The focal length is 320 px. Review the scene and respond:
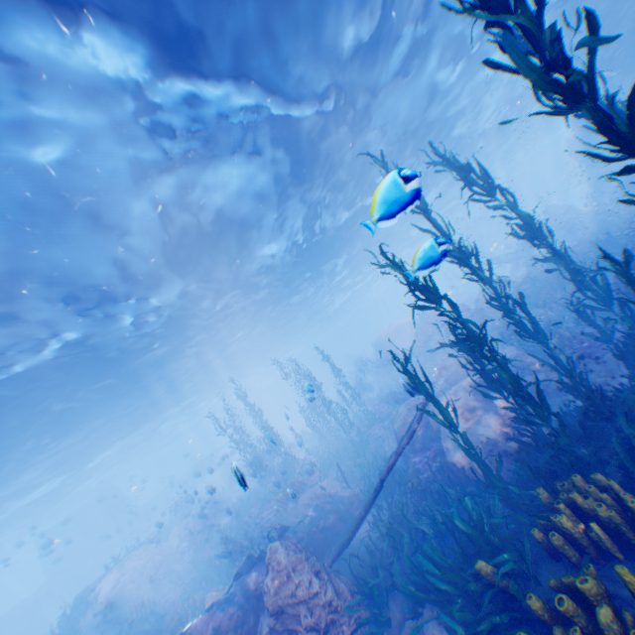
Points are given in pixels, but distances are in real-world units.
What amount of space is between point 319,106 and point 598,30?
10.9 meters

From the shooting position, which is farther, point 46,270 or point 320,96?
point 320,96

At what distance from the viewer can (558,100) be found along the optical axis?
10.2ft

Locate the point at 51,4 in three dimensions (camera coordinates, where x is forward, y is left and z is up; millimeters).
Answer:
(5656, 4746, 5577)

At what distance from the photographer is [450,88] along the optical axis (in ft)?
55.0

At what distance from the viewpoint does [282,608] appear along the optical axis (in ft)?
22.5

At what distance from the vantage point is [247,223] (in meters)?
15.2

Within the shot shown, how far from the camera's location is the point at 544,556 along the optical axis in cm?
485

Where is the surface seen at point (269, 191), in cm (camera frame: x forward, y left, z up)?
(1422, 216, 562)

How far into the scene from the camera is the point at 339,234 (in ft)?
79.4

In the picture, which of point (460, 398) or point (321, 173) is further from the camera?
point (321, 173)

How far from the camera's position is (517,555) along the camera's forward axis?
5277mm

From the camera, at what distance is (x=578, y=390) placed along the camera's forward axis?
696 centimetres

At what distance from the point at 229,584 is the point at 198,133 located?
41.8 ft

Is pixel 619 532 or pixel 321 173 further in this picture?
pixel 321 173

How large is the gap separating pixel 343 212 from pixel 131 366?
17.0 meters

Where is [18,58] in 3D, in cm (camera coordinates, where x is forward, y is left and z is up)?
(595, 560, 486)

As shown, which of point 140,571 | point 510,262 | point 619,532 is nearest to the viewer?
point 619,532

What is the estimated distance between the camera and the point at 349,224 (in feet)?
78.1

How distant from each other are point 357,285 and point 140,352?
31638mm

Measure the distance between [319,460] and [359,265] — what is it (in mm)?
23260

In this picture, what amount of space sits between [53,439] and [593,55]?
3007 centimetres

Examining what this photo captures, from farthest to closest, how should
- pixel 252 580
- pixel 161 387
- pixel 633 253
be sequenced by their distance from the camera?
pixel 161 387 → pixel 633 253 → pixel 252 580
